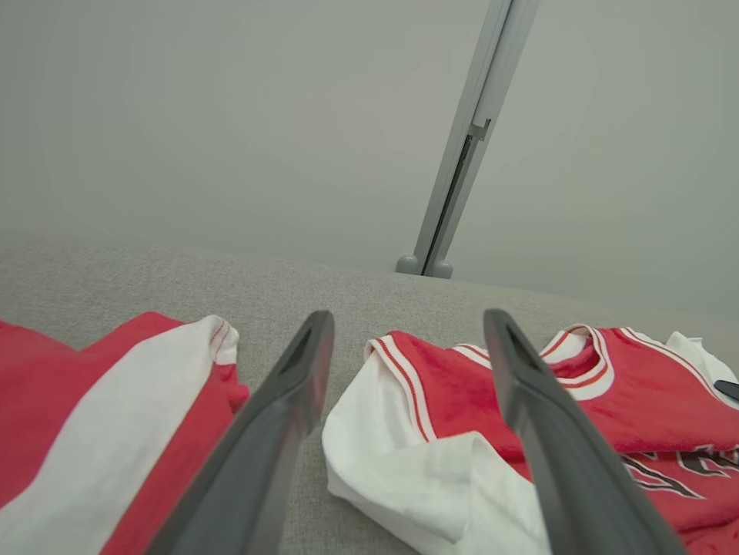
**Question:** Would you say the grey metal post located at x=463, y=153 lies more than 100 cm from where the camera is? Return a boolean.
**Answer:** false

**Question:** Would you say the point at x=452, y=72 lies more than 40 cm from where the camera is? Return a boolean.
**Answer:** true

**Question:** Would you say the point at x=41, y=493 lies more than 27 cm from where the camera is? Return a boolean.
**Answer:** false

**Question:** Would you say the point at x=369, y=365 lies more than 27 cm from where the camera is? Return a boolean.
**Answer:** false

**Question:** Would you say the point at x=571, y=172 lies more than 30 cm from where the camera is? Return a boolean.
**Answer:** true

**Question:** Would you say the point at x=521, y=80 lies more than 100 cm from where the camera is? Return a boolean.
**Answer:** false

